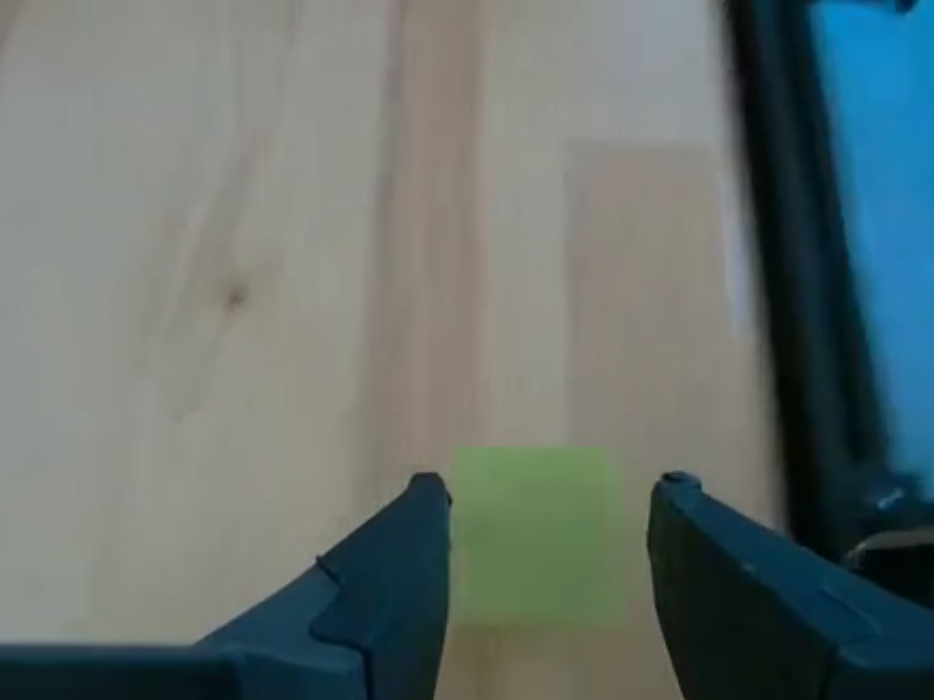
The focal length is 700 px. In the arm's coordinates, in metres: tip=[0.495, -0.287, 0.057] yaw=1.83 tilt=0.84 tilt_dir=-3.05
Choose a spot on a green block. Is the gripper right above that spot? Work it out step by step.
Green block: pixel (535, 512)
Going straight down, the gripper lands at: (523, 536)
Error right in the image: about 0.002 m
Error up in the image: about 0.004 m
Image right, in the arm's axes = (cos(yaw), sin(yaw)) = (cos(1.83), sin(1.83)) = (-0.256, 0.967)
Image up, in the arm's axes = (-sin(yaw), cos(yaw)) = (-0.967, -0.256)
Move = error right * image right + error up * image up = 0.002 * (-0.256, 0.967) + 0.004 * (-0.967, -0.256) = (-0.004, 0.001) m
New position = tip + move = (0.495, -0.287) + (-0.004, 0.001) = (0.491, -0.286) m
Distance to move = sqrt((-0.004)^2 + 0.001^2) = 0.004 m
Lined up (within 0.02 m)? 0.004 < 0.02, so yes
